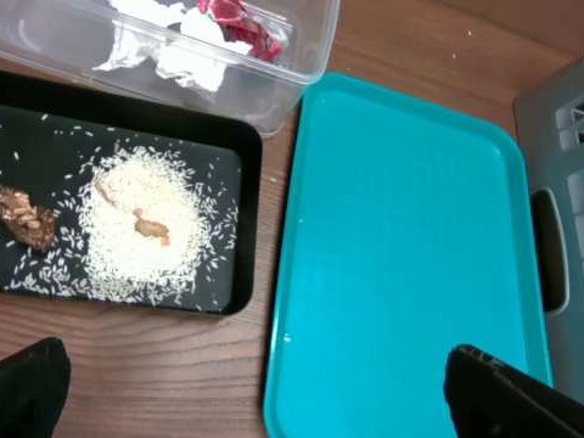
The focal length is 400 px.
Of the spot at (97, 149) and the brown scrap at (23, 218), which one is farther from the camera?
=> Looks like the spot at (97, 149).
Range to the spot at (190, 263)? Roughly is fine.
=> Roughly 14 inches from the viewpoint.
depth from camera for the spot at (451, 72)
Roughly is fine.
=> About 22 inches from the camera.
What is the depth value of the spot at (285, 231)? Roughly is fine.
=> 15 inches.
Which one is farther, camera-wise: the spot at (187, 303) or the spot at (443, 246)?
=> The spot at (443, 246) lies farther out.
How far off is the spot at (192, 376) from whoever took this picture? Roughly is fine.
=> Roughly 13 inches.
